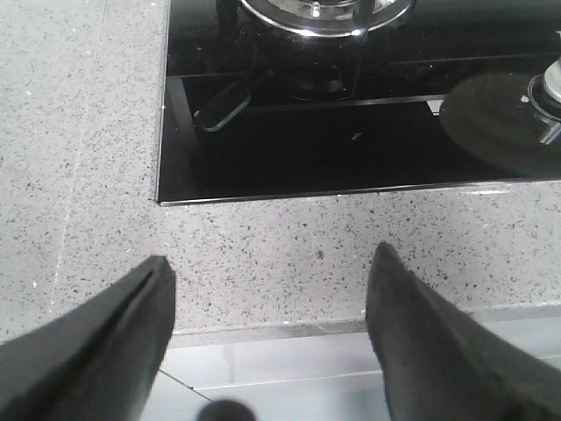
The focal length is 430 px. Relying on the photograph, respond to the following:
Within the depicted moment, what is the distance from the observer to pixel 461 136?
324 mm

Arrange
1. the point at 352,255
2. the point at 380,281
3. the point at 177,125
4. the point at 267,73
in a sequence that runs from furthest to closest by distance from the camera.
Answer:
the point at 267,73, the point at 177,125, the point at 352,255, the point at 380,281

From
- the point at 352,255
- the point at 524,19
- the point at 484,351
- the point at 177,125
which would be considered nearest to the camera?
the point at 484,351

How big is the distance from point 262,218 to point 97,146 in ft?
0.45

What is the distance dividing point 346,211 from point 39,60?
0.29 metres

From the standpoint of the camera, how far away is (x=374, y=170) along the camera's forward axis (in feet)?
1.02

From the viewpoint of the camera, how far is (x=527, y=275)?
276 mm

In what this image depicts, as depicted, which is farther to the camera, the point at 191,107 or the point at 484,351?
the point at 191,107

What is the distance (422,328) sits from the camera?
90 mm

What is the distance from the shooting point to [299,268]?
0.28 metres

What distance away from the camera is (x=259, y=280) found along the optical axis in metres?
0.27

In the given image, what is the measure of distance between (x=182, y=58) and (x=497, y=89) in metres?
0.26

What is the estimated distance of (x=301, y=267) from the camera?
27.8 centimetres

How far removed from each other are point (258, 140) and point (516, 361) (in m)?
0.27

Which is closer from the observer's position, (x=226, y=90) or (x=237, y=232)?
(x=237, y=232)

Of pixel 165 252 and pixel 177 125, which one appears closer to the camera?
pixel 165 252

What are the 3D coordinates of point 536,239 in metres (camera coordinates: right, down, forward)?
(0.170, 0.032, 0.289)

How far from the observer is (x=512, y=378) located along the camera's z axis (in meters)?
0.07

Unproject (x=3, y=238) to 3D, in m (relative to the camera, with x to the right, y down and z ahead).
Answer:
(-0.184, 0.031, 0.287)

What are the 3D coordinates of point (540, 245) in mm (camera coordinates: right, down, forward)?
(171, 36, 287)

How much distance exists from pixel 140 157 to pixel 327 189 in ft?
0.46

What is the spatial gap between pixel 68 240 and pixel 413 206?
0.767ft

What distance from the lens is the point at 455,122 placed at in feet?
1.08
